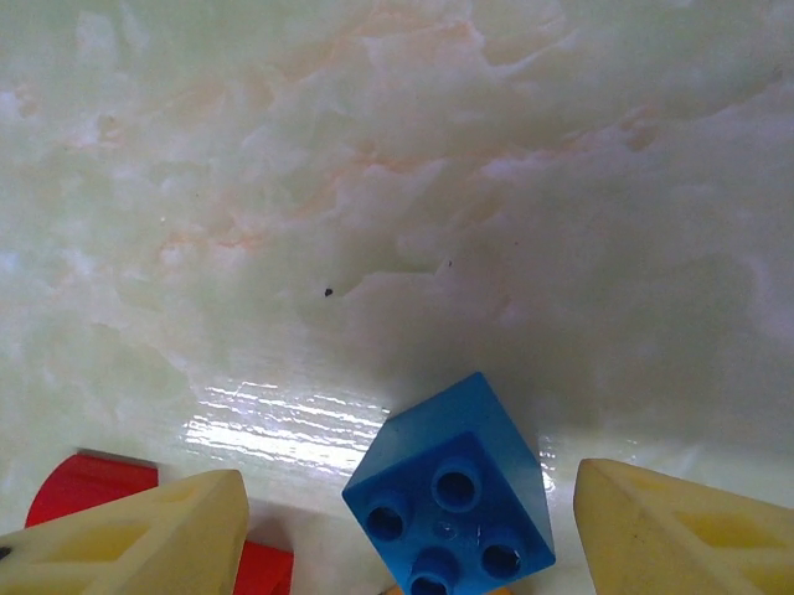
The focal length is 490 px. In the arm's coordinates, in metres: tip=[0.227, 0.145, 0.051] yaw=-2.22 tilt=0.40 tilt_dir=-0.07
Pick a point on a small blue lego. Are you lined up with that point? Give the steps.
Small blue lego: pixel (453, 490)
Going straight down, the gripper lands at: (413, 479)
Offset right in the image ≈ 0.008 m
Offset up in the image ≈ -0.001 m
Image right, in the arm's axes = (cos(yaw), sin(yaw)) = (cos(-2.22), sin(-2.22)) = (-0.605, -0.797)
Image up, in the arm's axes = (-sin(yaw), cos(yaw)) = (0.797, -0.605)
Move = offset right × image right + offset up × image up = 0.008 × (-0.605, -0.797) + (-0.001) × (0.797, -0.605) = (-0.006, -0.006) m
Target = tip + move = (0.227, 0.145) + (-0.006, -0.006) = (0.221, 0.139) m
Length of the move = √((-0.006)² + (-0.006)²) = 0.008 m
Lined up (within 0.02 m)? 0.008 < 0.02, so yes
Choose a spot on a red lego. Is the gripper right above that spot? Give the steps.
Red lego: pixel (93, 484)
Going straight down, the gripper lands at: (413, 479)
Offset right in the image ≈ -0.107 m
Offset up in the image ≈ -0.025 m
Image right, in the arm's axes = (cos(yaw), sin(yaw)) = (cos(-2.22), sin(-2.22)) = (-0.605, -0.797)
Image up, in the arm's axes = (-sin(yaw), cos(yaw)) = (0.797, -0.605)
Move = offset right × image right + offset up × image up = -0.107 × (-0.605, -0.797) + (-0.025) × (0.797, -0.605) = (0.045, 0.100) m
Target = tip + move = (0.227, 0.145) + (0.045, 0.100) = (0.272, 0.245) m
Length of the move = √(0.045² + 0.100²) = 0.110 m
Lined up (within 0.02 m)? 0.110 ≥ 0.02, so no
